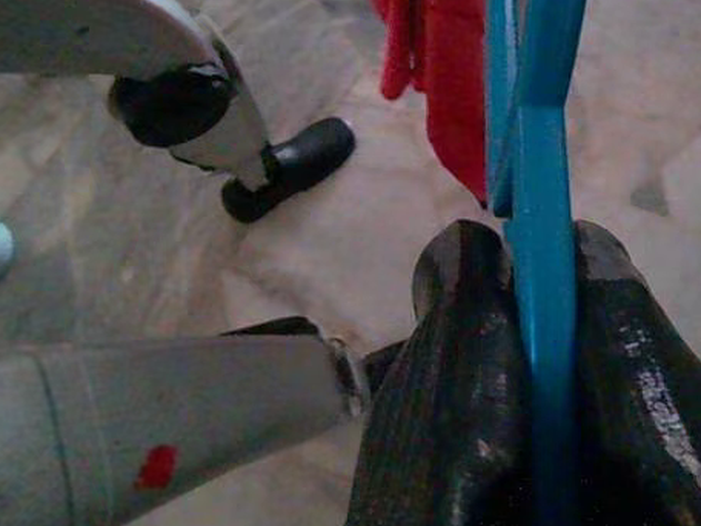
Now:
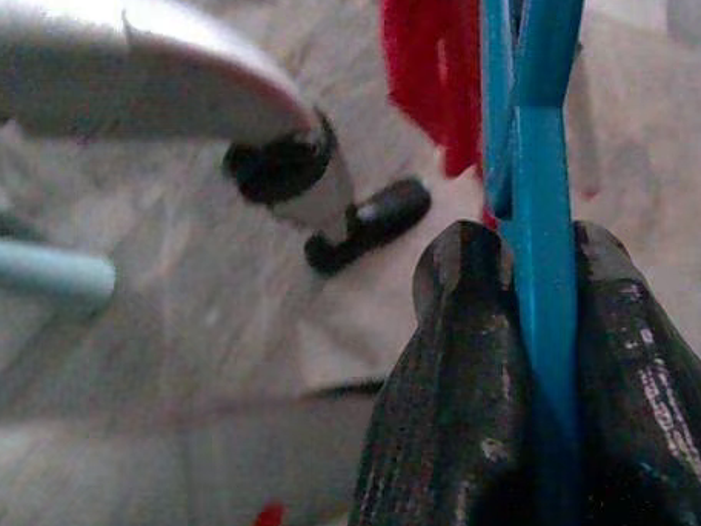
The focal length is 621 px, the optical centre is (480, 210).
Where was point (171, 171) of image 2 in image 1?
[65, 122]
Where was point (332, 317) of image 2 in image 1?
[258, 266]
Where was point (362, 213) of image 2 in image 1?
[280, 156]
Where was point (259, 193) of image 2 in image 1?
[153, 133]
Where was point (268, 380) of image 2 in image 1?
[195, 335]
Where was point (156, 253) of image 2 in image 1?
[57, 211]
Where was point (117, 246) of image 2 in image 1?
[11, 207]
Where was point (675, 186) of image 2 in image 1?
[600, 111]
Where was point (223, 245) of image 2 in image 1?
[133, 198]
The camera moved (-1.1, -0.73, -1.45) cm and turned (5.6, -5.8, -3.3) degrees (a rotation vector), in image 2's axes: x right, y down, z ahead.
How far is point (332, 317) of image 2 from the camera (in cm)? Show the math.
Match in image 1: (258, 266)
Lens distortion: small
Without the rotation = (258, 266) rotated by (-5.6, 5.8, 3.3) degrees = (320, 314)
Disparity in x = 320 - 332 = -12 px
Pixels from centre = 320 - 480 = -160 px
Depth = (focal length * move right - pixels from centre * move ahead) / disparity = (621 * (-1.1) - (-160) * (-1.45)) / (-12) = (-683.1 - 232) / (-12) = -915.1 / (-12) = 76.3 cm
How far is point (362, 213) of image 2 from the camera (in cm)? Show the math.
Match in image 1: (280, 156)
Lens distortion: small
Without the rotation = (280, 156) rotated by (-5.6, 5.8, 3.3) degrees = (350, 208)
Disparity in x = 350 - 362 = -12 px
Pixels from centre = 350 - 480 = -130 px
Depth = (focal length * move right - pixels from centre * move ahead) / disparity = (621 * (-1.1) - (-130) * (-1.45)) / (-12) = (-683.1 - 188.5) / (-12) = -871.6 / (-12) = 72.6 cm
